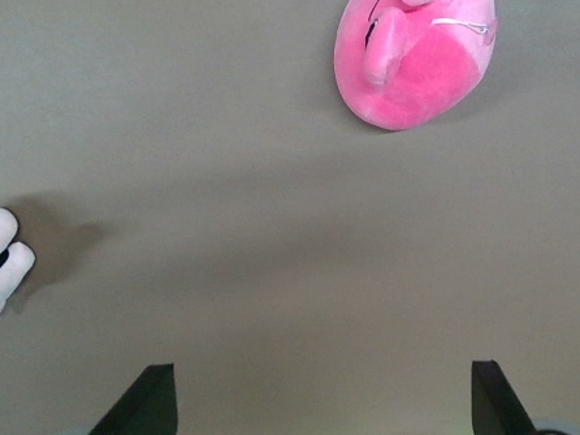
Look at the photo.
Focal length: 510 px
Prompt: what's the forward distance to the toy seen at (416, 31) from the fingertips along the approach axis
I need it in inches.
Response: 11.5

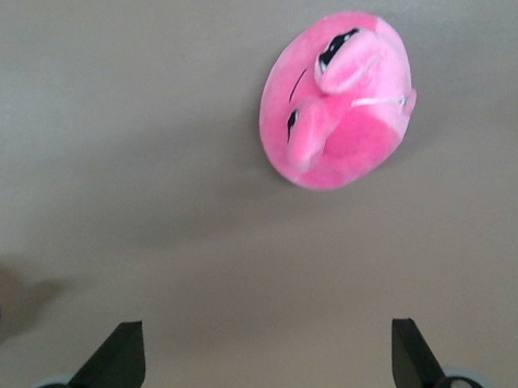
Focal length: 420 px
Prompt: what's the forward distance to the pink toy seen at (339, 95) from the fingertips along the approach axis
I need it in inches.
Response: 8.3

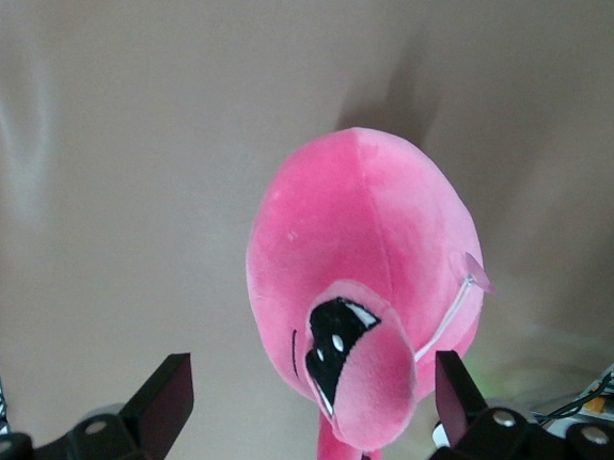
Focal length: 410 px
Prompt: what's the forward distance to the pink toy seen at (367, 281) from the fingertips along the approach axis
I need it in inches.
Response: 1.1

